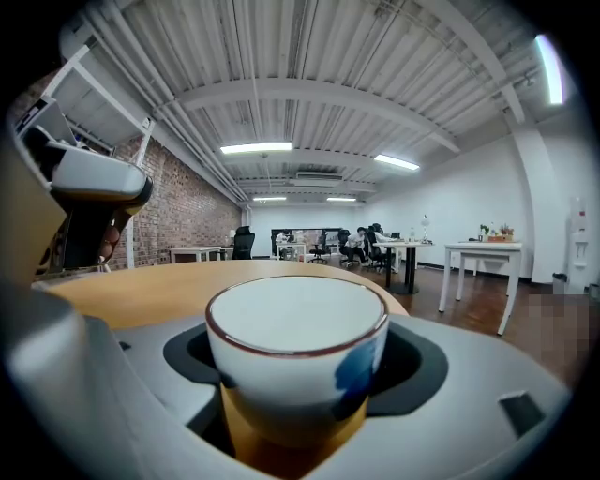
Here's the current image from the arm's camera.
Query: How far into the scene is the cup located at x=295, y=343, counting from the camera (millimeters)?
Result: 68
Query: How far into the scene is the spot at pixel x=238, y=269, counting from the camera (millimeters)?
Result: 598
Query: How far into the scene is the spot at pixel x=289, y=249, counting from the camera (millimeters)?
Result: 4195
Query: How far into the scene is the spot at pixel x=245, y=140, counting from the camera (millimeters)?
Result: 2345
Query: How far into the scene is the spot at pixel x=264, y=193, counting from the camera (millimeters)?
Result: 4473
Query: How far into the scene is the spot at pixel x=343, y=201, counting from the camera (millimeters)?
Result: 4498
